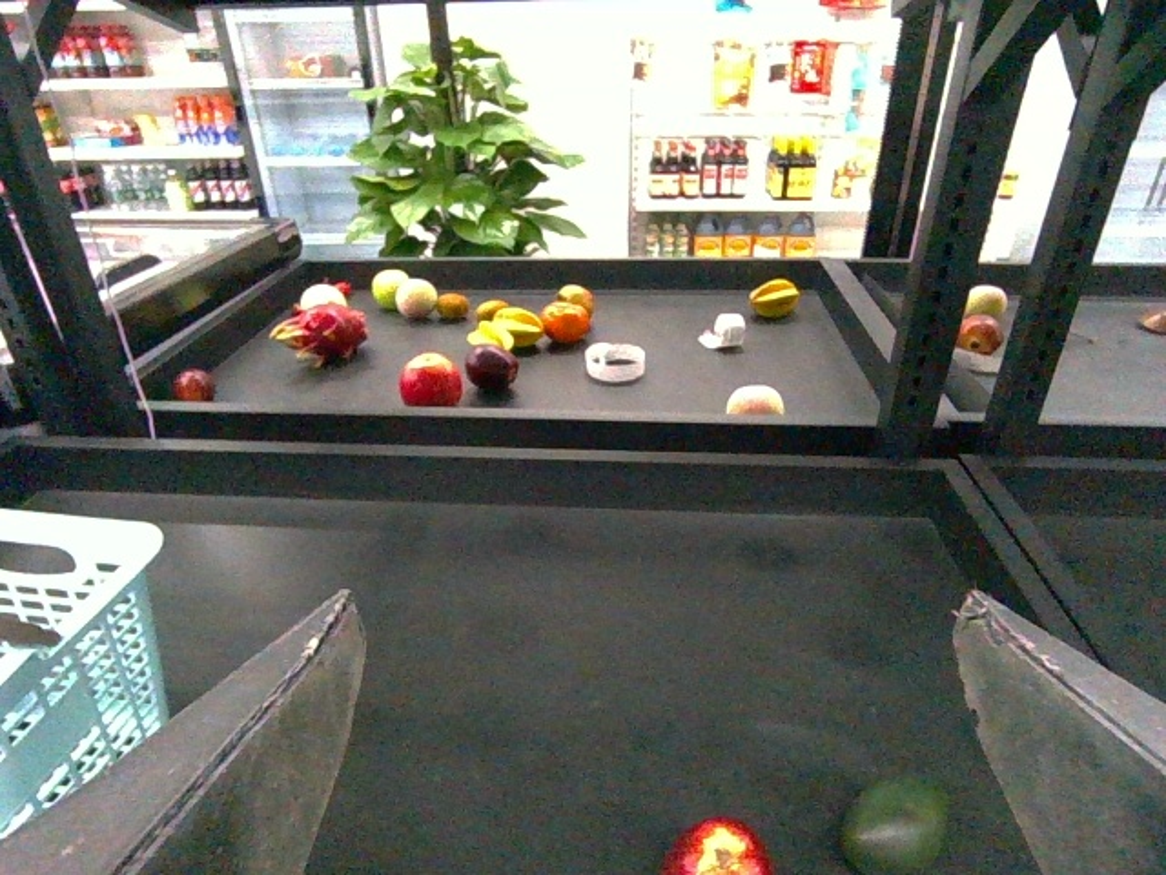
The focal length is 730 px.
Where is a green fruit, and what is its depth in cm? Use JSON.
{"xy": [895, 824], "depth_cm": 47.6}
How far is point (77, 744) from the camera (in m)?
0.478
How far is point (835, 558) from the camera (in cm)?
78.2
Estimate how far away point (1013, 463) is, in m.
0.834
